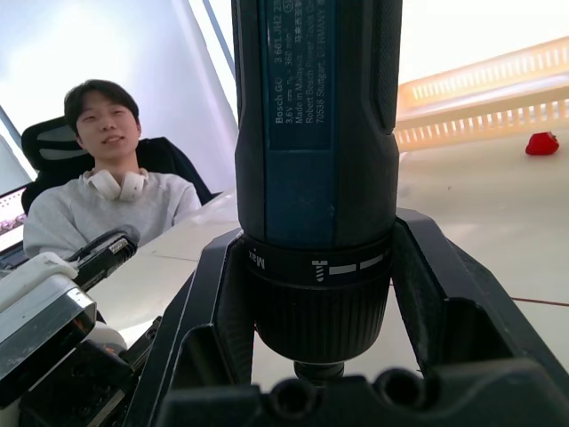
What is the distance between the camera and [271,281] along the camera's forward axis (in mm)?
79

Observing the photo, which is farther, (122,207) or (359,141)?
(122,207)

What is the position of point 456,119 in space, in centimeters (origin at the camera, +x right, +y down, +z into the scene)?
(20.1, -10.8, 39.9)

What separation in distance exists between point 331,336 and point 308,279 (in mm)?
18

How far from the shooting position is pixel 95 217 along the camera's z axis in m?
0.907

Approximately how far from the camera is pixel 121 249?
0.144 metres

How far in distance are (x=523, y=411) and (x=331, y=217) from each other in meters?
0.042

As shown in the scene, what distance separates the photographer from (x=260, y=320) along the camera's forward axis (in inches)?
3.54

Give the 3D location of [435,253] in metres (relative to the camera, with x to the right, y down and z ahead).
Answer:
(0.030, 0.008, 0.068)

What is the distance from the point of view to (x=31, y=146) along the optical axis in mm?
1055

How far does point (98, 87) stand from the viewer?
35.88 inches

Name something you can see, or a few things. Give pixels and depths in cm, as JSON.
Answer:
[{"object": "person", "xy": [115, 177], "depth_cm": 96.6}]

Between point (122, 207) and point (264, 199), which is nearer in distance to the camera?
point (264, 199)

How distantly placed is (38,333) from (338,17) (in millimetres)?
120

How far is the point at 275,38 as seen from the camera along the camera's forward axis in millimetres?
63

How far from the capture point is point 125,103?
0.943m

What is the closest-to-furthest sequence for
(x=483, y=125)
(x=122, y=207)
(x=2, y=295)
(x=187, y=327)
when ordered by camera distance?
(x=187, y=327) → (x=2, y=295) → (x=483, y=125) → (x=122, y=207)

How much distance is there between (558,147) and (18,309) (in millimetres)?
508
